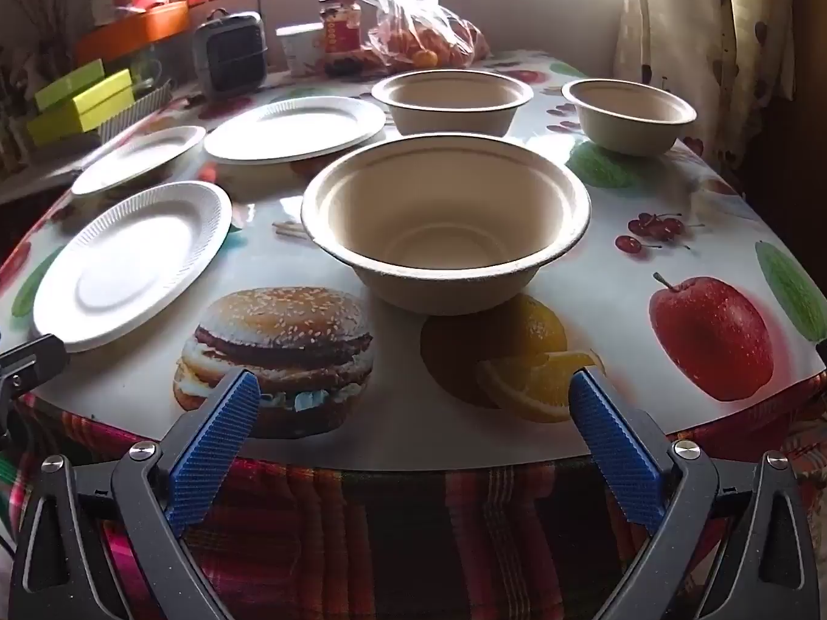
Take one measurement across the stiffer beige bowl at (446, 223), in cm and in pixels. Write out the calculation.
Actual span ~ 11.5 cm
Edge pixels: (303, 224), (588, 224)
Apparent span = 588 - 303 = 285 px
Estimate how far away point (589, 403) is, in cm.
9.0
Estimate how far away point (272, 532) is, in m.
0.11
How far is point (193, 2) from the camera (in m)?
0.63
